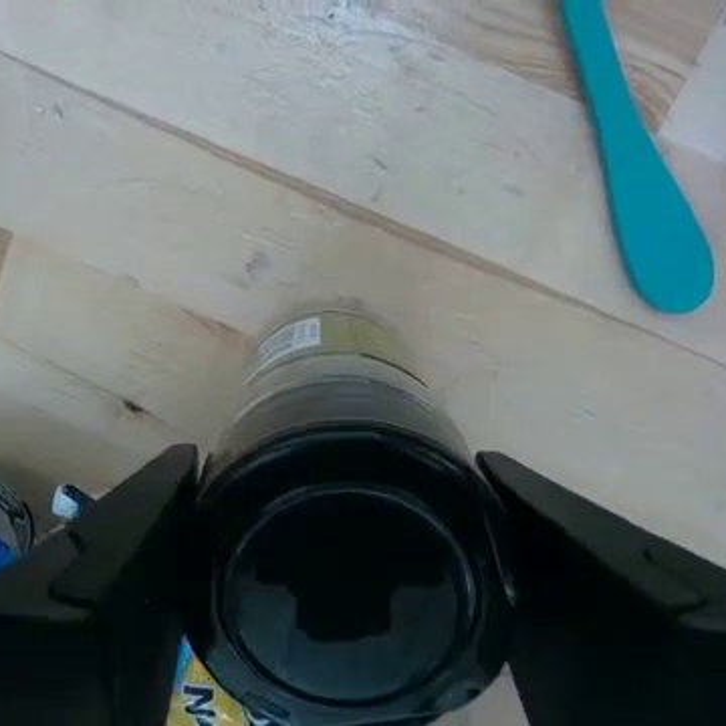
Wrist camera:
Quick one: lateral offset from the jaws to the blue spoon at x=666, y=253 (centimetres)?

right 8.8 centimetres

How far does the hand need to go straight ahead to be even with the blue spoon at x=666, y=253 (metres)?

0.068 metres

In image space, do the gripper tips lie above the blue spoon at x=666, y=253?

no

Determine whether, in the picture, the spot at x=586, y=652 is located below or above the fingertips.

below

